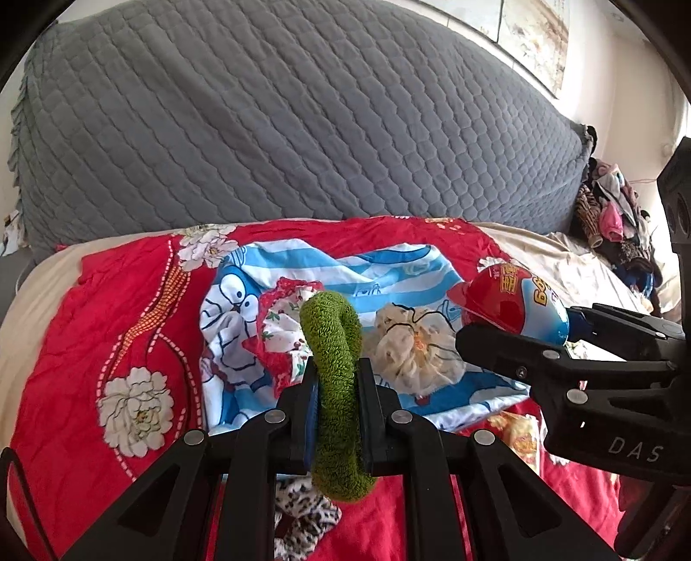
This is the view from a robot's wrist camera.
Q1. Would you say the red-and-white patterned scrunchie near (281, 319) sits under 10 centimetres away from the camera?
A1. No.

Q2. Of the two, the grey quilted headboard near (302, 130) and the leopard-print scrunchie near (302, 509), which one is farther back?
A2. grey quilted headboard

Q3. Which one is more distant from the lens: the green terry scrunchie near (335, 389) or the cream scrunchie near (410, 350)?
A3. cream scrunchie

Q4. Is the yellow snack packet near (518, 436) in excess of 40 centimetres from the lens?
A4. No.

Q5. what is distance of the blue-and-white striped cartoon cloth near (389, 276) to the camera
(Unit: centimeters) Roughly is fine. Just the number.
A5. 35

